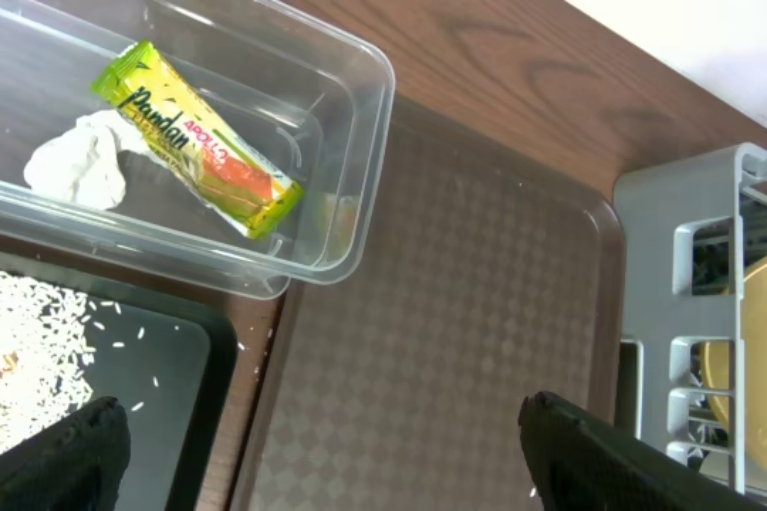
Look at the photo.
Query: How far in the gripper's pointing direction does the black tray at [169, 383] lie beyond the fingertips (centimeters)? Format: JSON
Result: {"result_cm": 14.7}
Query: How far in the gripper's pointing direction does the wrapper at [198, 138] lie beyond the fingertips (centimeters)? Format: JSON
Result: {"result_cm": 22.0}
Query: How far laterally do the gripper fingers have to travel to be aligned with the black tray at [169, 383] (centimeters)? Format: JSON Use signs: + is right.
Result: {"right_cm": -9.3}
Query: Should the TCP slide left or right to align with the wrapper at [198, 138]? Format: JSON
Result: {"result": "left"}
